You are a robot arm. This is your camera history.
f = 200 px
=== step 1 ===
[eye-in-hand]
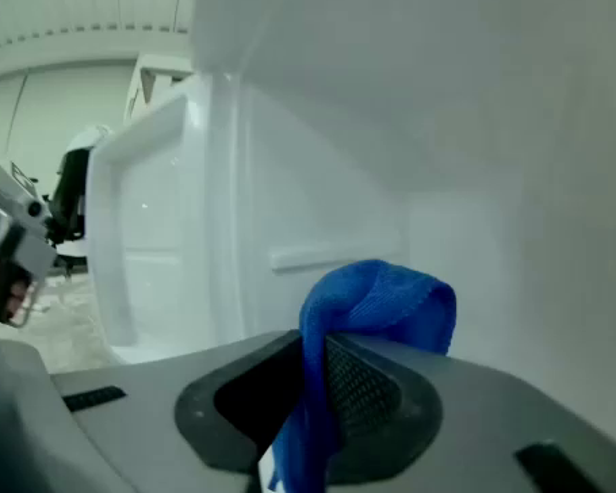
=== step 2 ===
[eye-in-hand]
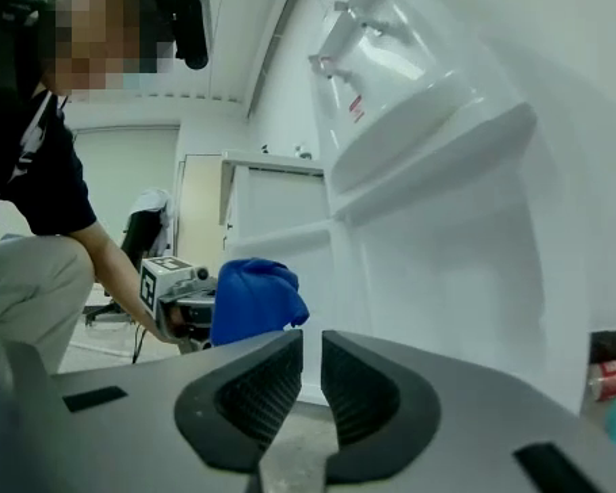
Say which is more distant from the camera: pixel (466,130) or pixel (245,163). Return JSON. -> {"answer": "pixel (245,163)"}
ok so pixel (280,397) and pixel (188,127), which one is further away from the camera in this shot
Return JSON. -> {"answer": "pixel (188,127)"}
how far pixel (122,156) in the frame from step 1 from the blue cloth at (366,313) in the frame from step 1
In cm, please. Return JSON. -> {"answer_cm": 34.1}
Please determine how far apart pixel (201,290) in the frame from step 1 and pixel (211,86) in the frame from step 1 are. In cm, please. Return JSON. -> {"answer_cm": 17.2}
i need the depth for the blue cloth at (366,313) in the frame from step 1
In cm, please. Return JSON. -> {"answer_cm": 10.1}
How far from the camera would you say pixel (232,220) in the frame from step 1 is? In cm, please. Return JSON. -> {"answer_cm": 13.8}
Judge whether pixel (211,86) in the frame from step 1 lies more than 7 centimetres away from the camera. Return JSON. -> {"answer": true}
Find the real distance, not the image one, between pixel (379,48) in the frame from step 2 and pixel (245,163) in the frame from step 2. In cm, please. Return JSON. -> {"answer_cm": 64.0}
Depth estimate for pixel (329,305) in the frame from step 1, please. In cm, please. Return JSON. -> {"answer_cm": 10.4}
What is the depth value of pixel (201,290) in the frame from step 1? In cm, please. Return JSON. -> {"answer_cm": 15.9}
